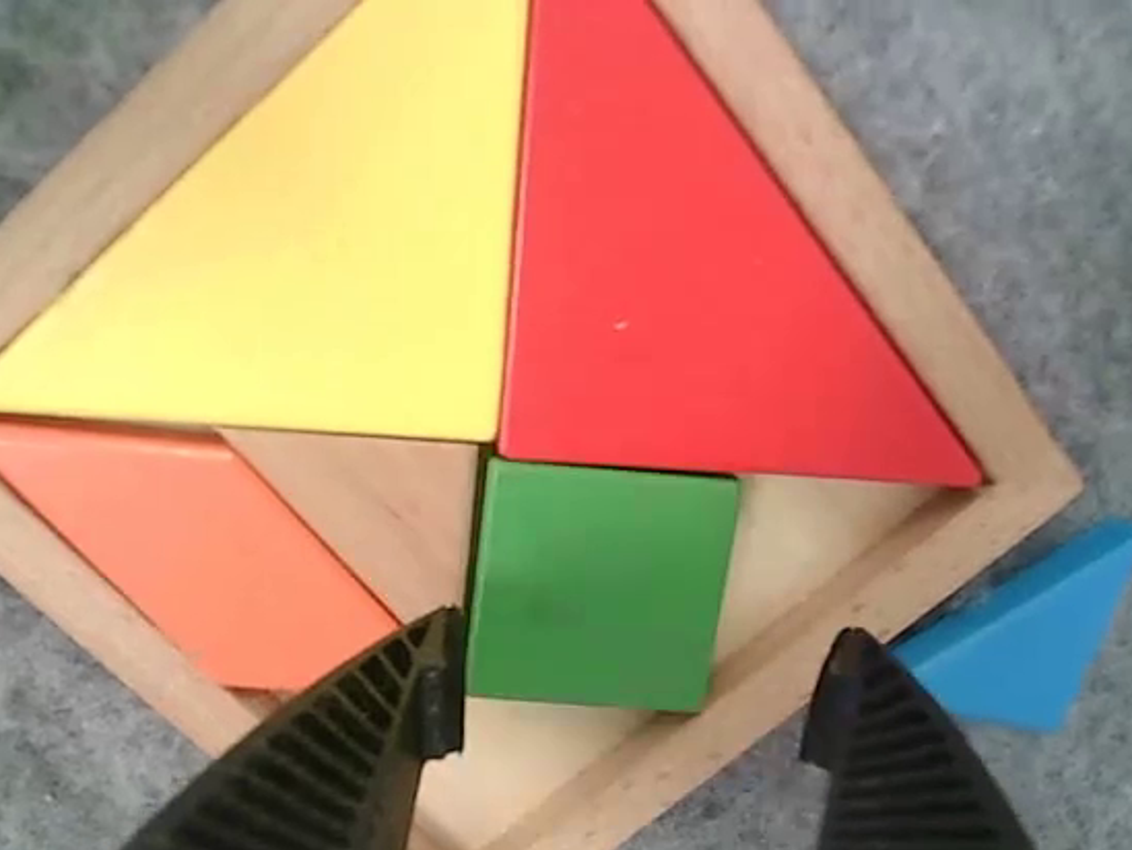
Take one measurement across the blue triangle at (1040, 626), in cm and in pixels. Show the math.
Physical span ≈ 2.0 cm
Endpoints: (1010, 577), (1079, 690)
Span in pixels = √((1079 - 1010)² + (690 - 577)²) = 132 px
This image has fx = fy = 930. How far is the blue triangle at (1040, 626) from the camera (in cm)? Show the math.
Distance from the camera = focal length × physical span / span in pixels = 930 × 2.0 / 132 = 14.1 cm
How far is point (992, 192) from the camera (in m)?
0.13
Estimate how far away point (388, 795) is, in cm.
9.5
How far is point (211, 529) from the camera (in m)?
0.13
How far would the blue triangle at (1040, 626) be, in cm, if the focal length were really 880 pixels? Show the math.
Distance from the camera = focal length × physical span / span in pixels = 880 × 2.0 / 132 = 13.3 cm
